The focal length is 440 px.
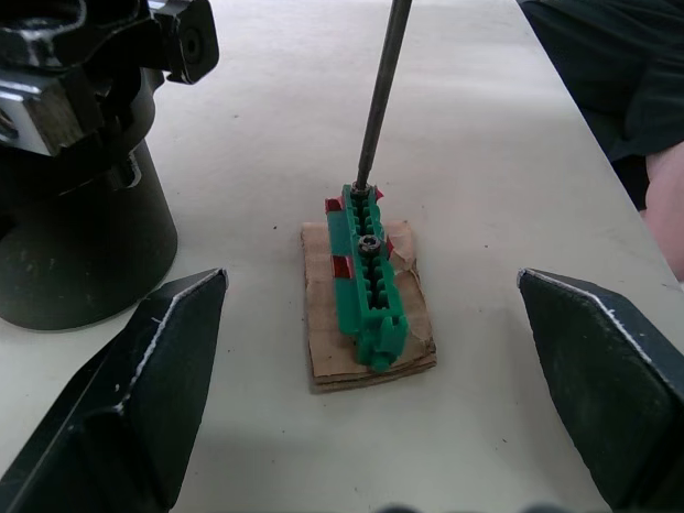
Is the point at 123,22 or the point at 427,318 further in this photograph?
the point at 427,318

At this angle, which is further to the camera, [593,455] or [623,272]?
[623,272]

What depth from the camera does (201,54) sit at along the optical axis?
77 mm

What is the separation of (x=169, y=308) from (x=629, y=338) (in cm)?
7.4

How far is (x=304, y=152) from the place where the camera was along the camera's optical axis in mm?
151

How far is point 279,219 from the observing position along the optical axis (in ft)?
0.417

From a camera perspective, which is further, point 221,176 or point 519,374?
point 221,176

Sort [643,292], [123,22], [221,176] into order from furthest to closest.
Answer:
[221,176] → [643,292] → [123,22]

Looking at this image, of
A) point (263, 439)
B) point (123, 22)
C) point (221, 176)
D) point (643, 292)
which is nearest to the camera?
point (123, 22)

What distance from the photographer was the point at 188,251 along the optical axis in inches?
4.66

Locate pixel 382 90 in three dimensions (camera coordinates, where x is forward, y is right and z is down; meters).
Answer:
(0.088, 0.008, -0.034)

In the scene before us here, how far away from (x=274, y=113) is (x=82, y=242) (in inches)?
3.96

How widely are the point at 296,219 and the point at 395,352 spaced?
0.176ft

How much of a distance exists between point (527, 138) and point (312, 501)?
0.141 metres

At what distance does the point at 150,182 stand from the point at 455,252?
7.9cm

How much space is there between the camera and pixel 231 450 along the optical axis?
3.25 inches

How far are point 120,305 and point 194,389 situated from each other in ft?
0.118

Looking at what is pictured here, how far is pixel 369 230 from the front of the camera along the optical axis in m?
0.105

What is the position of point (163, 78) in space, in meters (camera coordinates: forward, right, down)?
(0.091, -0.038, -0.038)

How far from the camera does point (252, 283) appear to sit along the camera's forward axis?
111mm

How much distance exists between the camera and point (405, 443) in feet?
0.279

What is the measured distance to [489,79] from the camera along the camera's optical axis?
0.192 meters

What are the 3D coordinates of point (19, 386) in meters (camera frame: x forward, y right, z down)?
(0.091, -0.069, 0.028)
